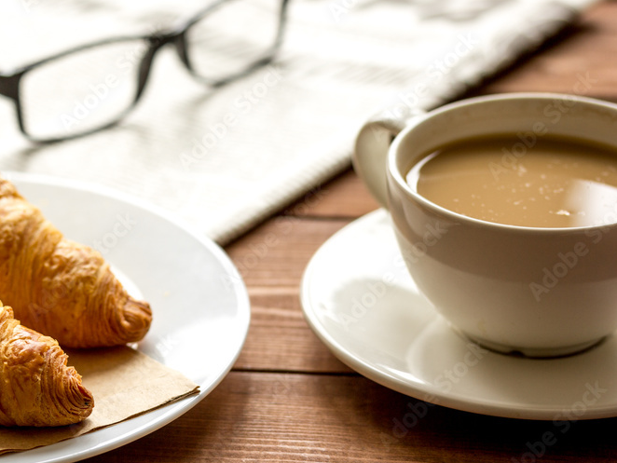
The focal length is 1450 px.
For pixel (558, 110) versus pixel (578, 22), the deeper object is pixel (578, 22).
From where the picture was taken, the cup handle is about 52.6 centimeters away.
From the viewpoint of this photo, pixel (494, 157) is 50.6 centimeters away.
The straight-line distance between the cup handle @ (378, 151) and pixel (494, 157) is 4.2 centimeters.
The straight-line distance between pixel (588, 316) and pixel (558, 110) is 8.3 centimeters.
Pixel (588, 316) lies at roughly 46.0 centimeters from the camera.
